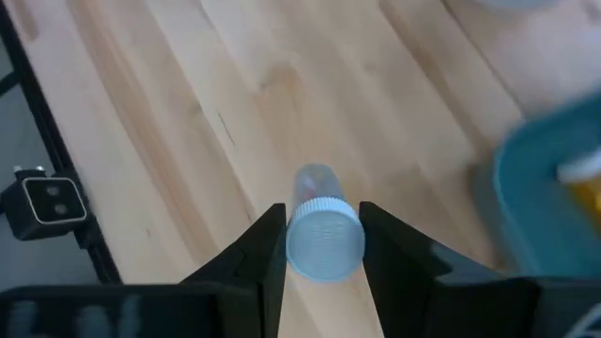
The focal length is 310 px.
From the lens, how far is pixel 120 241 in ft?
0.939

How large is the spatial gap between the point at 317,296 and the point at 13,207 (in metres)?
0.254

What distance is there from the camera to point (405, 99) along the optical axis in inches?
9.75

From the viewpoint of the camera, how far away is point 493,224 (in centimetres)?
22.7

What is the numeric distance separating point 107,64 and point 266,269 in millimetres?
330

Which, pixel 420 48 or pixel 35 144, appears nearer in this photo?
pixel 420 48

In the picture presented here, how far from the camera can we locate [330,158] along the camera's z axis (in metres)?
0.255

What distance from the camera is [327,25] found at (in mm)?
266

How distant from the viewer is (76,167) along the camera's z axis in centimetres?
30.3

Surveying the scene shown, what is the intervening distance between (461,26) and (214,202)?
250 millimetres

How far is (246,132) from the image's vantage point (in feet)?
0.892

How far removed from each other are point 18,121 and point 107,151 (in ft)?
0.368

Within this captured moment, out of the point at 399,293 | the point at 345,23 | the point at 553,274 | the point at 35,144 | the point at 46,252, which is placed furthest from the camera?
the point at 35,144

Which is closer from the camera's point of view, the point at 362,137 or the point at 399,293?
the point at 399,293

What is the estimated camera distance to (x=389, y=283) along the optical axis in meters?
0.078

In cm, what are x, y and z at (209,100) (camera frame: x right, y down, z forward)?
(-8.3, -6.2, 28.2)

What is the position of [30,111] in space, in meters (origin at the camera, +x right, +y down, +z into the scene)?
(-0.279, -0.060, 0.316)

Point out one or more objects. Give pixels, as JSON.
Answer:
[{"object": "small clear bottle", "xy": [323, 225]}]
